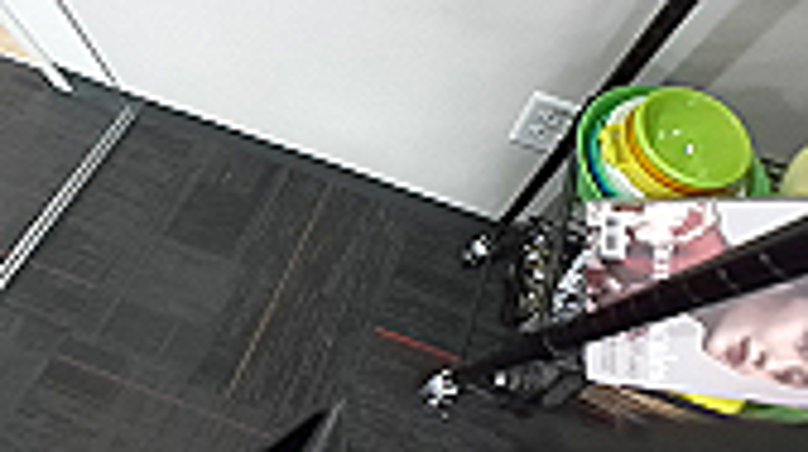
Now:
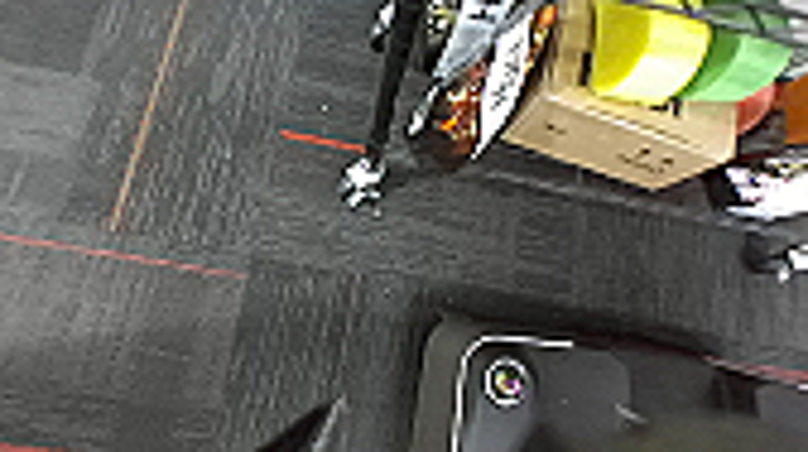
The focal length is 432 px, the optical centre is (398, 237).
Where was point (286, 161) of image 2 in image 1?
[375, 354]
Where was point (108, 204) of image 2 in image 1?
[228, 373]
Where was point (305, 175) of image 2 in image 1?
[390, 370]
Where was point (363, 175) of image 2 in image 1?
[442, 388]
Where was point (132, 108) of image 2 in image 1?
[263, 291]
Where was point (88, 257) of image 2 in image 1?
[204, 419]
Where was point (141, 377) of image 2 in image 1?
out of view
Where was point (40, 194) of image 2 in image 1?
[180, 357]
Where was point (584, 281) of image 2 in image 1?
out of view
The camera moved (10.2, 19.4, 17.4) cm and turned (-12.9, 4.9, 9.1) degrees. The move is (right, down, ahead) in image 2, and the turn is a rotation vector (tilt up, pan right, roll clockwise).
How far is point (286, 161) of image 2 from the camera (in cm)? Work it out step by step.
Match in image 1: (375, 354)
Lens distortion: small
Without the rotation = (375, 354) rotated by (12.9, -4.9, -9.1) degrees = (350, 260)
Disparity in y = 260 − 161 = 99 px
Pixels from centre = 260 − 237 = 23 px
Depth = (focal length × move down − pixels from centre × move ahead) / disparity = (432 × 19.4 − 23 × 17.4) / 99 = (8380.8 − 400.2) / 99 = 7980.6 / 99 = 80.6 cm
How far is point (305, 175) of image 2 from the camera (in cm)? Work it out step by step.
Match in image 1: (390, 370)
Lens distortion: small
Without the rotation = (390, 370) rotated by (12.9, -4.9, -9.1) degrees = (367, 272)
Disparity in y = 272 − 175 = 97 px
Pixels from centre = 272 − 237 = 35 px
Depth = (focal length × move down − pixels from centre × move ahead) / disparity = (432 × 19.4 − 35 × 17.4) / 97 = (8380.8 − 609) / 97 = 7771.8 / 97 = 80.1 cm
